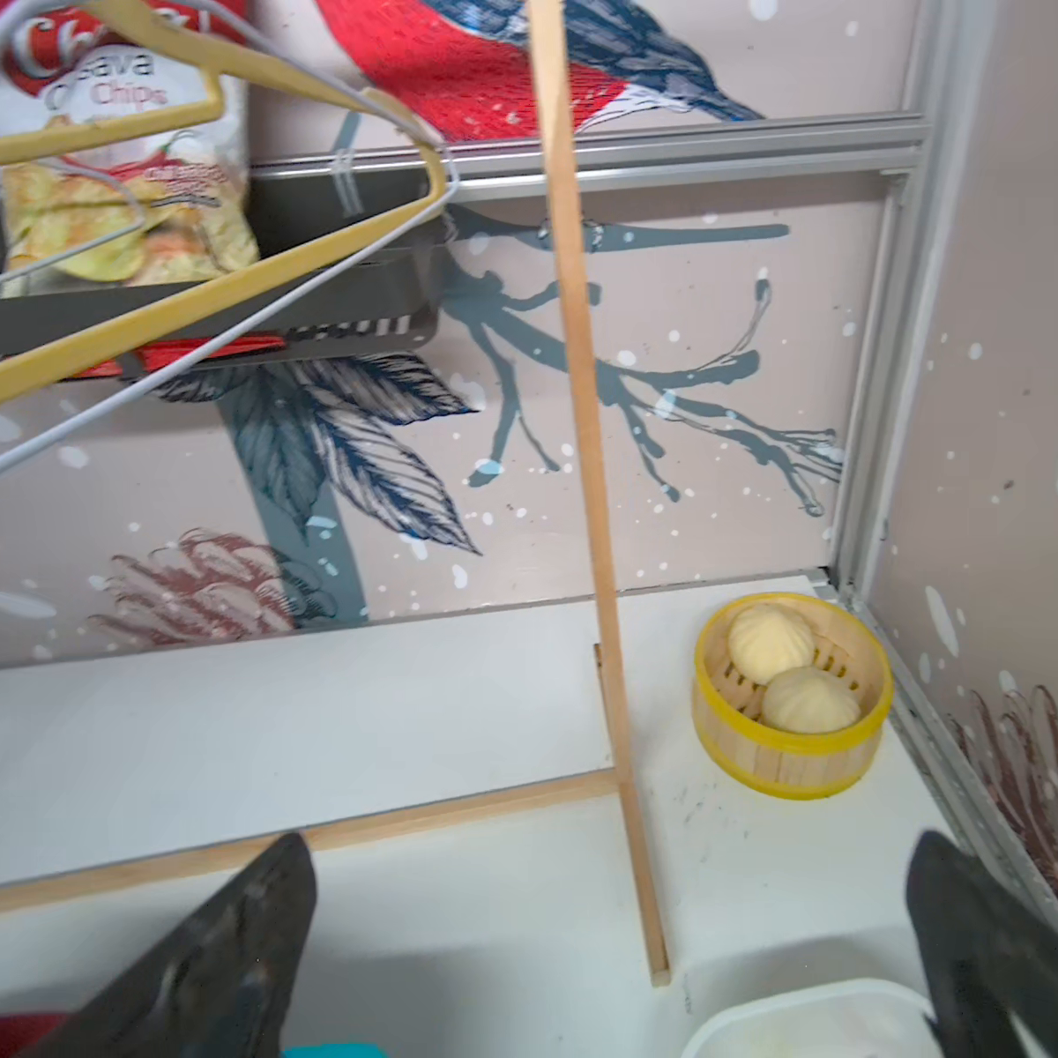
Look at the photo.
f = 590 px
Planning a pinch grasp: is the steamer basket narrower than the 0.24 metres finger gap? Yes
